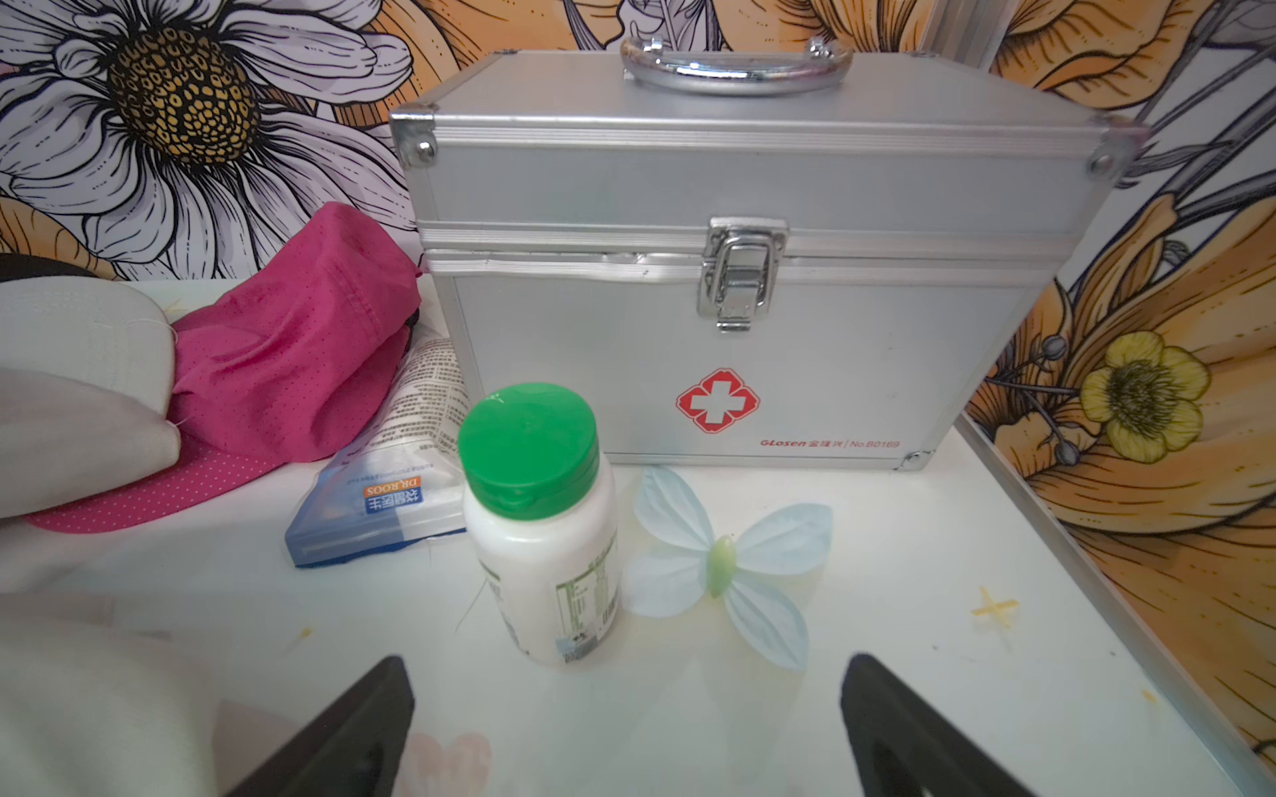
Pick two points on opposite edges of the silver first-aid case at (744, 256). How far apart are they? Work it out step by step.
Actual size ≈ 25.9 cm
Opposite edges: (424, 246), (1063, 267)
Size in pixels = √((1063 - 424)² + (267 - 246)²) = 639 px
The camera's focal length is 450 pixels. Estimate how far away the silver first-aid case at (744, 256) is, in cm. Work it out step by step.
Distance from the camera = focal length × actual size / size in pixels = 450 × 25.9 / 639 = 18.2 cm
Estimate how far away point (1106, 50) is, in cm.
24.7
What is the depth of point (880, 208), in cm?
16.8
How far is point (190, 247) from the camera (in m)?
0.39
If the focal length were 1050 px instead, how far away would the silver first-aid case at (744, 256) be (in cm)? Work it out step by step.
Distance from the camera = focal length × actual size / size in pixels = 1050 × 25.9 / 639 = 42.6 cm
